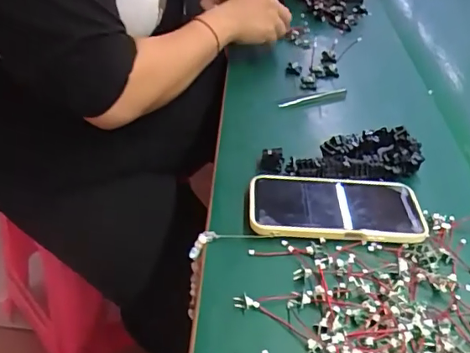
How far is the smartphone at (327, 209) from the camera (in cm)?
48.3
